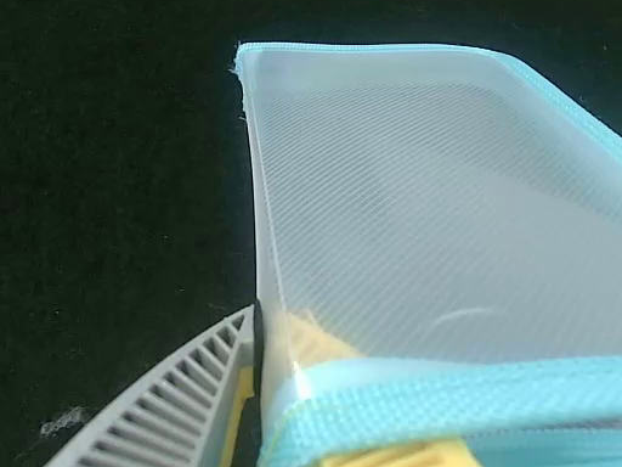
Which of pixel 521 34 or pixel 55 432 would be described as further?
pixel 521 34

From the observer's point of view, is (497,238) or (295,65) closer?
(497,238)

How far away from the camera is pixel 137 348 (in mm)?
224

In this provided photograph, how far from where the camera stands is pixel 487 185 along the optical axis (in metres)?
0.221

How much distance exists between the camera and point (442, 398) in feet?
0.293

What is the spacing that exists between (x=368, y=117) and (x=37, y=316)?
163 millimetres

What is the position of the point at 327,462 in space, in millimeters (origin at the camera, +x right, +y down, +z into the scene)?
(2, 34, 80)

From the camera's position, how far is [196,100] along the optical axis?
0.262 m

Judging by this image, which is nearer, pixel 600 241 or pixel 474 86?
pixel 600 241

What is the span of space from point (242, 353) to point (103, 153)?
0.553 feet

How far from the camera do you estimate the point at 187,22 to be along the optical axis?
0.915 feet

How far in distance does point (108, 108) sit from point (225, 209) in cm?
7.3

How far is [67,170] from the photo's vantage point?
246 millimetres

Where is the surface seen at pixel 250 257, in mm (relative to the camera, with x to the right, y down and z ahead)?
(-26, 10, 241)

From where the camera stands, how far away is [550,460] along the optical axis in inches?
4.49

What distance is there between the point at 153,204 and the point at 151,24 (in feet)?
0.315

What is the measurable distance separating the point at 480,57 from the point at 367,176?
114mm

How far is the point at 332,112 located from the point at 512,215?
0.301 ft

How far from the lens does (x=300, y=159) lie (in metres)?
0.226

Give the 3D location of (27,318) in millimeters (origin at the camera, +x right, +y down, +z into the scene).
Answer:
(-115, 34, 226)

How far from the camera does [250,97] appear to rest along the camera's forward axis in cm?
26.3
